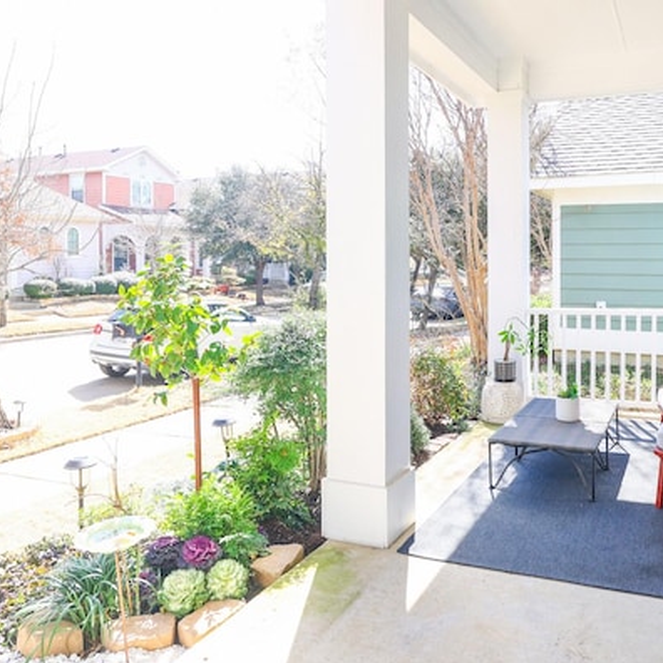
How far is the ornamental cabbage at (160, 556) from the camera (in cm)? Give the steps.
Edges: (162, 535), (162, 577)
Physical size ≈ 18.8 cm
Size in the image = 577 − 535 = 42 px
Focal length ≈ 680 px
Distance from the camera = focal length × physical size / size in the image = 680 × 18.8 / 42 = 304.4 cm
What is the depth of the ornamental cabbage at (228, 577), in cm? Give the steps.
Edges: (205, 577), (250, 577)
Physical size ≈ 19.1 cm
Size in the image = 250 − 205 = 45 px
Distance from the camera = focal length × physical size / size in the image = 680 × 19.1 / 45 = 288.6 cm
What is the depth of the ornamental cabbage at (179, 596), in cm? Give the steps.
Edges: (156, 594), (208, 594)
Physical size ≈ 21.3 cm
Size in the image = 208 − 156 = 52 px
Distance from the camera = focal length × physical size / size in the image = 680 × 21.3 / 52 = 278.5 cm
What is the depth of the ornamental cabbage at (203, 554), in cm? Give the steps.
Edges: (179, 553), (221, 553)
Physical size ≈ 18.4 cm
Size in the image = 221 − 179 = 42 px
Distance from the camera = focal length × physical size / size in the image = 680 × 18.4 / 42 = 297.9 cm
